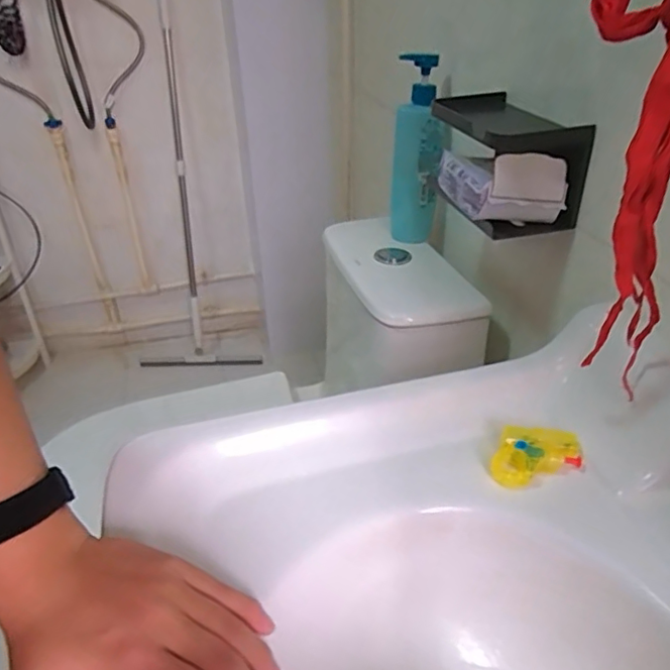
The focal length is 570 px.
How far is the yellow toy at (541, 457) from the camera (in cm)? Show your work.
Opposite edges: (488, 461), (582, 461)
True size ≈ 7.9 cm
Size in pixels = 582 - 488 = 94 px
Depth = focal length * true size / size in pixels = 570 * 7.9 / 94 = 47.9 cm
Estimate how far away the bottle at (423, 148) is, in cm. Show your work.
Opposite edges: (428, 52), (414, 243)
True size ≈ 28.9 cm
Size in pixels = sqrt((428 - 414)^2 + (243 - 52)^2) = 192 px
Depth = focal length * true size / size in pixels = 570 * 28.9 / 192 = 85.8 cm
